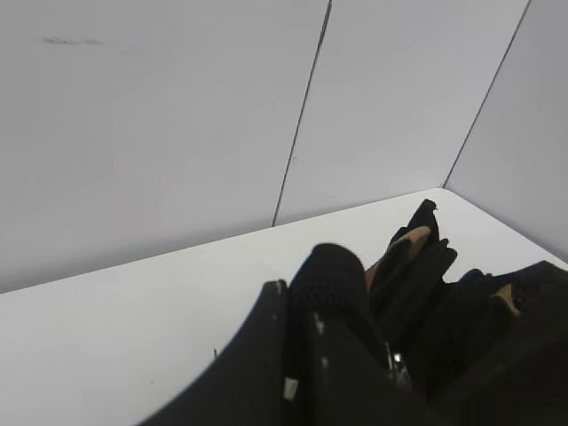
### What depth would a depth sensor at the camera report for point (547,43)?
25.7 in

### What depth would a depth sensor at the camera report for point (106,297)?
16.7 in

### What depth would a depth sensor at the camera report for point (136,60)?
14.6 in

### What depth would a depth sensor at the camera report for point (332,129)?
22.1 in

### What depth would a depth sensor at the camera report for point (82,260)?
17.7 in

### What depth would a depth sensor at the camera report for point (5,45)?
12.3 in

